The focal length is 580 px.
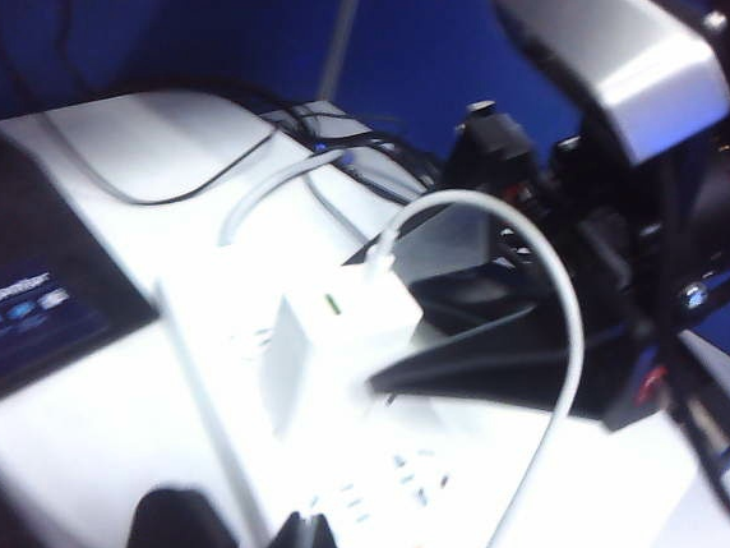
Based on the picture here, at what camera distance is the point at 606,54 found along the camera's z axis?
0.451 feet

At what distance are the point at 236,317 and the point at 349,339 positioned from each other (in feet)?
0.32

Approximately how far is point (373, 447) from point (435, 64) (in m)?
0.42

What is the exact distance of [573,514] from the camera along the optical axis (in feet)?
0.91

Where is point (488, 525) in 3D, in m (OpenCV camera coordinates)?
(0.049, 0.099, 0.227)

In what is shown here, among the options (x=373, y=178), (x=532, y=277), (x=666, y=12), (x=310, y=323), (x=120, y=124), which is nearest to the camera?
(x=666, y=12)

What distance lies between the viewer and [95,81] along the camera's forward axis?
0.44 metres

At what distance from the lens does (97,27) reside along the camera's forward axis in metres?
0.42

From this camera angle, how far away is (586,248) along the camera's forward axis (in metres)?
0.20

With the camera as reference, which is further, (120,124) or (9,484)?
(120,124)

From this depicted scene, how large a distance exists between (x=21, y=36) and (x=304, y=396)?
326 mm

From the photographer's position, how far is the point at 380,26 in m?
0.58

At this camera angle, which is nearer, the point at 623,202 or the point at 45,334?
the point at 623,202

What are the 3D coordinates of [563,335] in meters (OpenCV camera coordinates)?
(0.061, 0.019, 0.177)

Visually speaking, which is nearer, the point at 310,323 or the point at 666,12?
the point at 666,12

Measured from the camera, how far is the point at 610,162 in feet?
0.66

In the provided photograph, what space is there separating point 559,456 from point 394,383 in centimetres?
15.1

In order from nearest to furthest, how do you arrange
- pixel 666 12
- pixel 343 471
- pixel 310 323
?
pixel 666 12
pixel 310 323
pixel 343 471

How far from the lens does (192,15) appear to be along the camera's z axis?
47.1cm

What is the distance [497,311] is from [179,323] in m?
0.17

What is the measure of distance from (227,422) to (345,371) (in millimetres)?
63

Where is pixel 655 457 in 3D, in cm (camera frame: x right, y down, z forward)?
(15.9, 10.1, 31.8)

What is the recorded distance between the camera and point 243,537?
0.23 m
